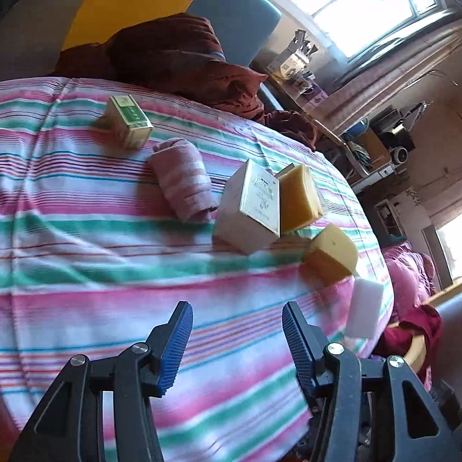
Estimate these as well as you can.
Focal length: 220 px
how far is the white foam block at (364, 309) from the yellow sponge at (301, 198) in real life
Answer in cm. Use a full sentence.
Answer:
As the crow flies, the yellow sponge at (301, 198) to the white foam block at (364, 309) is 20.0 cm.
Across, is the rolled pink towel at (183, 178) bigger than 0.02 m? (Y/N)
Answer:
Y
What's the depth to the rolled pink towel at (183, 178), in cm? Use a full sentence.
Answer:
In camera coordinates, the rolled pink towel at (183, 178) has a depth of 18.5 cm.
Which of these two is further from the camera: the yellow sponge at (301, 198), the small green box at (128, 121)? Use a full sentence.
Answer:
Between the yellow sponge at (301, 198) and the small green box at (128, 121), the one lying at greater depth is the yellow sponge.
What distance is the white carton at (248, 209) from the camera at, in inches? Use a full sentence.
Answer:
The white carton at (248, 209) lies at roughly 8.0 in from the camera.
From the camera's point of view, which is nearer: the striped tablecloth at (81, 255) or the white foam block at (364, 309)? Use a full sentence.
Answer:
In this photo, of the striped tablecloth at (81, 255) and the white foam block at (364, 309), the one closer to the camera is the striped tablecloth.
